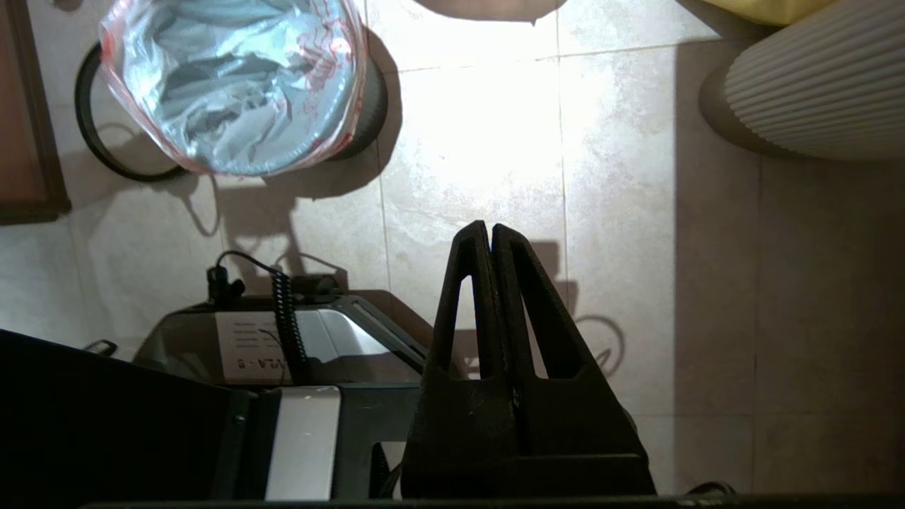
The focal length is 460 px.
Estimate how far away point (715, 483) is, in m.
0.76
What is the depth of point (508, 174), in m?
0.76
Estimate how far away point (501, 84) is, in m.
0.73
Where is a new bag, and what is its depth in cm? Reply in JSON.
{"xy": [233, 85], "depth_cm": 59.4}
